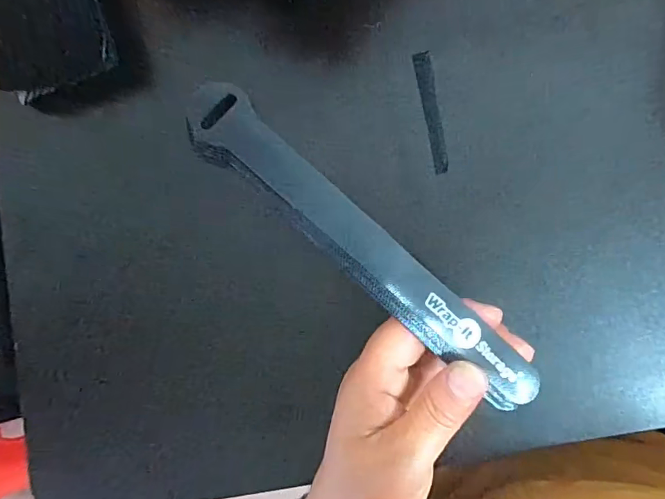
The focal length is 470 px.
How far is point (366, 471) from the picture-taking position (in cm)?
22.4

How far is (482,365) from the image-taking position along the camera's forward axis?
211mm

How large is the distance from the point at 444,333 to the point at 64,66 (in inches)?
13.12

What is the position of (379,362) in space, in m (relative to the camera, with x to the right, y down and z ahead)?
(0.024, 0.056, 0.231)

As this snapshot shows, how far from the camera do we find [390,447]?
217 millimetres

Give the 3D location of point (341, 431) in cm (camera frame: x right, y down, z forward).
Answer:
(0.5, 9.0, 23.3)

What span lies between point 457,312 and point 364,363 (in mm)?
54

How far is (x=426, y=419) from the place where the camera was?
0.213 metres

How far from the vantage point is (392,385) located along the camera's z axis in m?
0.230

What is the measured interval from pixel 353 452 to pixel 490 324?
0.090 m

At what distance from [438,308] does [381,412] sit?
0.198 feet

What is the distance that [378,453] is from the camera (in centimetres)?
22.0

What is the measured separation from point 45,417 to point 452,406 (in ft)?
0.926

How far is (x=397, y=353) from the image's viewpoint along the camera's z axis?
0.231 metres

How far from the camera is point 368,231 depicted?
0.702 ft

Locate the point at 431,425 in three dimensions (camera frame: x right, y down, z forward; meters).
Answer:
(0.046, 0.080, 0.211)

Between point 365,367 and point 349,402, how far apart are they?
0.019 meters

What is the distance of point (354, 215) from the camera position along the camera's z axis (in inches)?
8.43
